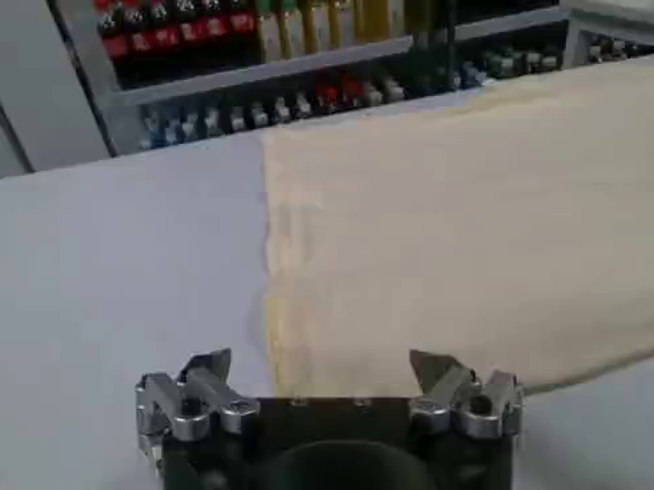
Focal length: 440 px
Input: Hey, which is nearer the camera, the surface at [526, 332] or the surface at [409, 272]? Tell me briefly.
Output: The surface at [526, 332] is in front.
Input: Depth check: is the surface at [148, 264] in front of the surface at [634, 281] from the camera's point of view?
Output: No
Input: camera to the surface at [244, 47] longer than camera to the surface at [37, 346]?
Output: Yes
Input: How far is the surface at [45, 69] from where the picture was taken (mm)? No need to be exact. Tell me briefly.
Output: The surface at [45, 69] sits about 1719mm away.
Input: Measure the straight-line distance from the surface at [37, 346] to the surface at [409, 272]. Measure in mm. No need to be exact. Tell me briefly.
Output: About 271mm.
